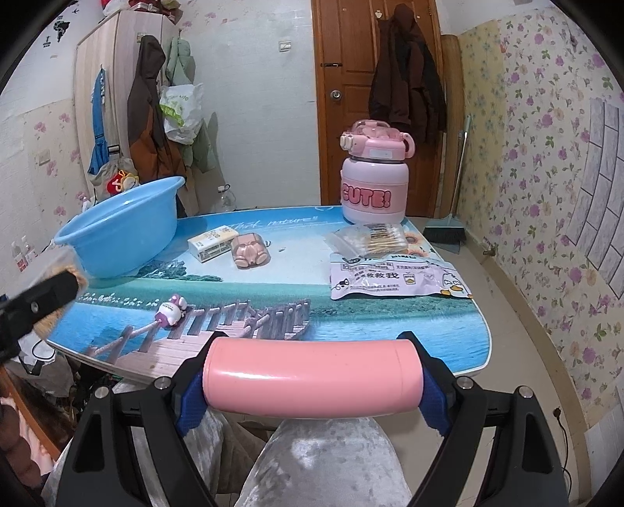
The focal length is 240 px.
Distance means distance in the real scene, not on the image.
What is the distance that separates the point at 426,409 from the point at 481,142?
1.574m

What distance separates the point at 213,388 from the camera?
0.254 ft

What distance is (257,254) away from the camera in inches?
10.47

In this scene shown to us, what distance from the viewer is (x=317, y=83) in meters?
1.213

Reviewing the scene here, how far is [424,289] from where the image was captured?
0.718 feet

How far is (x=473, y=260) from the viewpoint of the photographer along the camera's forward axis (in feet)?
3.960

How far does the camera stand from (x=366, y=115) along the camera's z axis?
1.326m

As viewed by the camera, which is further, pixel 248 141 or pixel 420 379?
pixel 248 141

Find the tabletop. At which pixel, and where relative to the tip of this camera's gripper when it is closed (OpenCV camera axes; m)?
[350, 312], offset (0.032, 0.002, 0.078)

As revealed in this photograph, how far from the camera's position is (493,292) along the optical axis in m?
0.969

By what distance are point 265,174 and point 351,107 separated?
2.534 ft

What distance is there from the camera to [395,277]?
226 mm

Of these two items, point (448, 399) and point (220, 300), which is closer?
point (448, 399)

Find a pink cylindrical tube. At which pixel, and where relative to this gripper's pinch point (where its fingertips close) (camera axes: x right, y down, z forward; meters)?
(312, 376), offset (-0.001, 0.004, -0.047)

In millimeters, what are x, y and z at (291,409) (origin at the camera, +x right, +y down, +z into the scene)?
(-8, 53, 79)

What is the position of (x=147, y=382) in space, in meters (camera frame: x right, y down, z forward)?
(-0.137, 0.094, 0.147)

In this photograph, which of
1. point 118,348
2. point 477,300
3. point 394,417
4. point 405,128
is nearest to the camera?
point 118,348

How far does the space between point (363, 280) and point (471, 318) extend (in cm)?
11.4

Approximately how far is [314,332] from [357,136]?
0.848 feet
